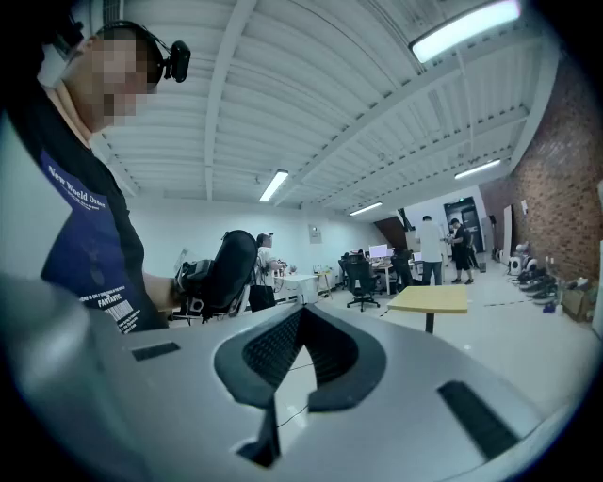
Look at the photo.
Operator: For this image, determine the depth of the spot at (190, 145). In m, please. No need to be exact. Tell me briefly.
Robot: Approximately 1.6 m.
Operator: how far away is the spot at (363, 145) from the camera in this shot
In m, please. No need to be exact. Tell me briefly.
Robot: Around 2.1 m.
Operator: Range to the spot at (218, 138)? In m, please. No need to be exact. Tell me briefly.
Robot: 1.6 m.
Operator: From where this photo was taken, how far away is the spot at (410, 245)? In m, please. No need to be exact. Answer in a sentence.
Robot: It's roughly 5.7 m from the lens.
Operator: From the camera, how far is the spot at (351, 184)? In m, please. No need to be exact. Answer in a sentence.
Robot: I'd estimate 3.4 m.
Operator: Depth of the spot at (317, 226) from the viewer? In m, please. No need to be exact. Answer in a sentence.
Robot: Its depth is about 4.5 m.
